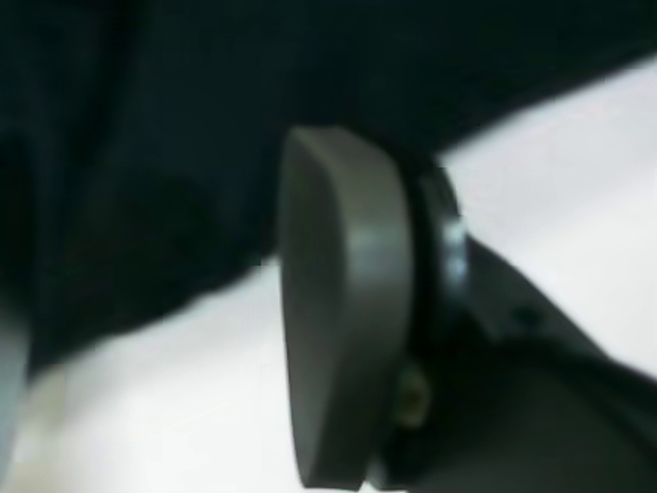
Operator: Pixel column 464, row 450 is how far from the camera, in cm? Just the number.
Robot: 9.1
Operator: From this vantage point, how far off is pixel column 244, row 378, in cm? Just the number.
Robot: 17.7
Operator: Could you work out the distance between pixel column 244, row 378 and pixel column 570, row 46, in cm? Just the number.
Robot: 9.9
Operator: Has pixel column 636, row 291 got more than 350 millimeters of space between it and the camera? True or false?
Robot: False
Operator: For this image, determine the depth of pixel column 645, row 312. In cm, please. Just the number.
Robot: 19.4
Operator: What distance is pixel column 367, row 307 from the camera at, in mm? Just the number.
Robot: 86
